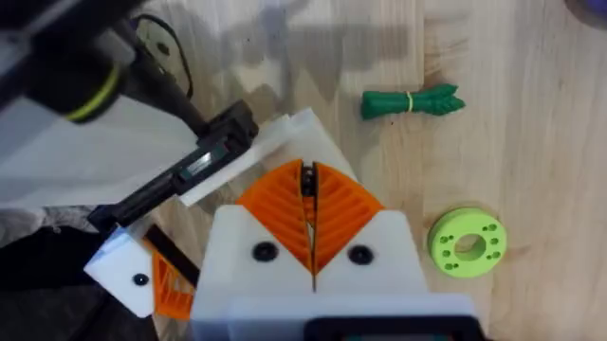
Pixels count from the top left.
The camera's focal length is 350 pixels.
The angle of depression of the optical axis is 70°.
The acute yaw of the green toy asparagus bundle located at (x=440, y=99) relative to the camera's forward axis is 86°.
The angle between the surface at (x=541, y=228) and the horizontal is 0°.
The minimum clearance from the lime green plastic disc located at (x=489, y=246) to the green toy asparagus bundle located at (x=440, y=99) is 12 cm.
